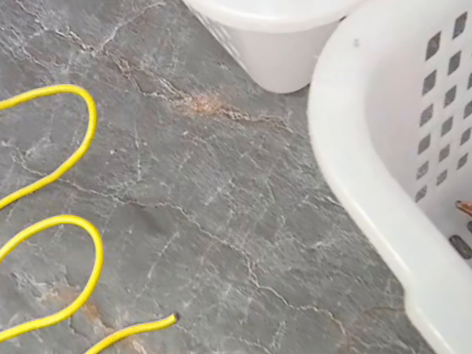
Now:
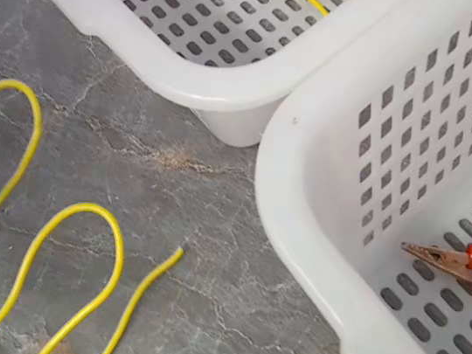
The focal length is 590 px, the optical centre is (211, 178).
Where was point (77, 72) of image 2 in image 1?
[106, 11]
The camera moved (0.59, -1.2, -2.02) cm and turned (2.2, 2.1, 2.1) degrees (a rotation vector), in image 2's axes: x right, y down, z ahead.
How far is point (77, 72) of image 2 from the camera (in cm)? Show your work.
Match in image 1: (106, 11)
Lens distortion: small, but non-square pixels can throw off triangulation
Estimated depth ≈ 32.2 cm
